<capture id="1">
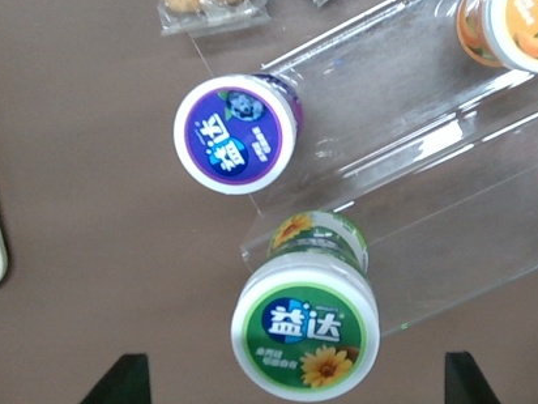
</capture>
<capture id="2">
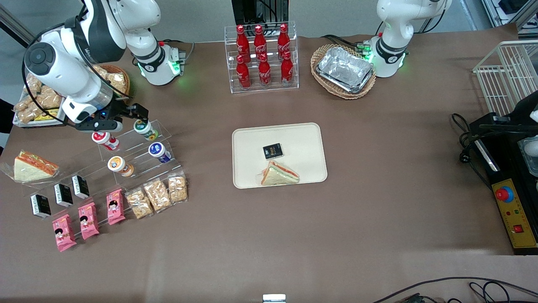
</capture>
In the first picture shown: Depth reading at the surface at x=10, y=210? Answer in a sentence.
The surface at x=10, y=210 lies at roughly 18 inches from the camera.
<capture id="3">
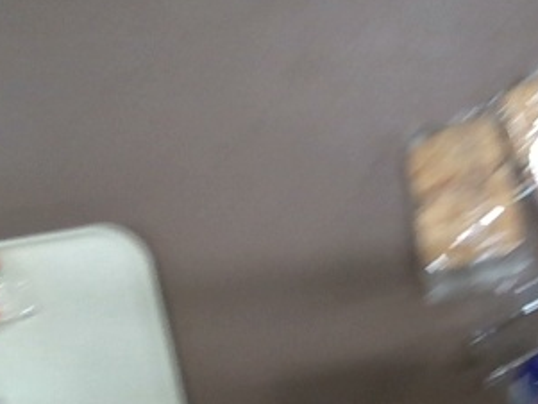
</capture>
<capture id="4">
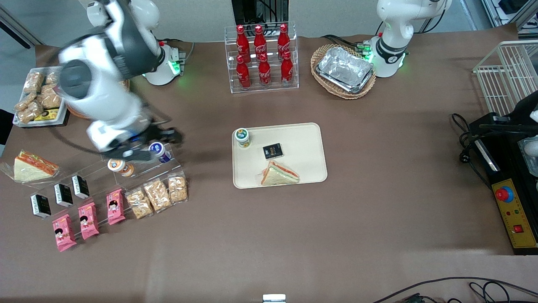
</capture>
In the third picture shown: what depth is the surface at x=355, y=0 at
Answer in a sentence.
Measured from the camera, the surface at x=355, y=0 is 18 inches away.
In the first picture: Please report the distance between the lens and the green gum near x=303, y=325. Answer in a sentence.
The camera depth at the green gum near x=303, y=325 is 7 inches.
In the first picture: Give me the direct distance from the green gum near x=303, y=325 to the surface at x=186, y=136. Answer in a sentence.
The distance from the green gum near x=303, y=325 to the surface at x=186, y=136 is 4 inches.
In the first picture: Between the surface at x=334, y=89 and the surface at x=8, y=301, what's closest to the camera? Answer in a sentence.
In the depth comparison of the surface at x=334, y=89 and the surface at x=8, y=301, the closer one is the surface at x=334, y=89.
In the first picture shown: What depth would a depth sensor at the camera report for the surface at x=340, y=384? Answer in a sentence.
The surface at x=340, y=384 sits 7 inches from the camera.
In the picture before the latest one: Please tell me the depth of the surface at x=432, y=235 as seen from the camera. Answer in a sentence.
The distance between the camera and the surface at x=432, y=235 comes out to 16 inches.
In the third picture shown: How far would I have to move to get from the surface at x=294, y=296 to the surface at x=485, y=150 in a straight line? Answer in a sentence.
The 3D distance between the surface at x=294, y=296 and the surface at x=485, y=150 comes to 7 inches.
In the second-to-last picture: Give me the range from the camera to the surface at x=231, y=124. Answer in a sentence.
The range from the camera to the surface at x=231, y=124 is 19 inches.
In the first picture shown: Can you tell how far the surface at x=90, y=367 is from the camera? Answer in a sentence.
The camera depth at the surface at x=90, y=367 is 19 inches.
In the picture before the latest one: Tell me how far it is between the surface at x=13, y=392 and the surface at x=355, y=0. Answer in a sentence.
A string stretched from the surface at x=13, y=392 to the surface at x=355, y=0 would measure 15 inches.
